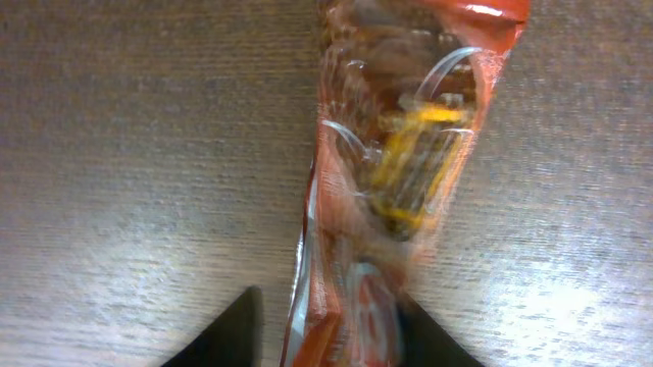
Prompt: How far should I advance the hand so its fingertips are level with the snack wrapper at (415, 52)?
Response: 0.8 cm

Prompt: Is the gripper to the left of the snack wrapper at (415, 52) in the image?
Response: yes

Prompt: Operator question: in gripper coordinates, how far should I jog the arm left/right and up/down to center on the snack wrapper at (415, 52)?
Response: right 2.1 cm, up 6.7 cm

